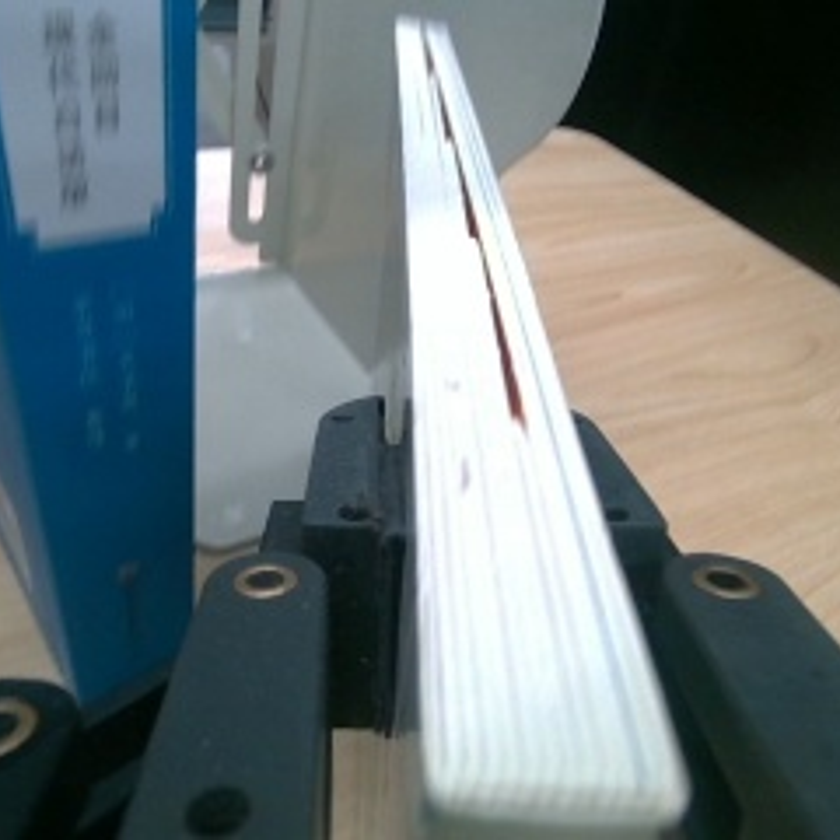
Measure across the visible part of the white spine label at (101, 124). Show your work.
True size ≈ 1.8 cm
Edge pixels: (1, 124), (162, 124)
Size in the image = 162 - 1 = 161 px
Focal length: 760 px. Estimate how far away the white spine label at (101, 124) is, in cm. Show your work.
Distance from the camera = focal length × true size / size in the image = 760 × 1.8 / 161 = 8.5 cm
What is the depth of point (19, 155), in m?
0.089
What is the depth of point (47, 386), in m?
0.111
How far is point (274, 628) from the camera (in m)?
0.065
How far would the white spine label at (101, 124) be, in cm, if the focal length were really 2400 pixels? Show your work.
Distance from the camera = focal length × true size / size in the image = 2400 × 1.8 / 161 = 26.8 cm
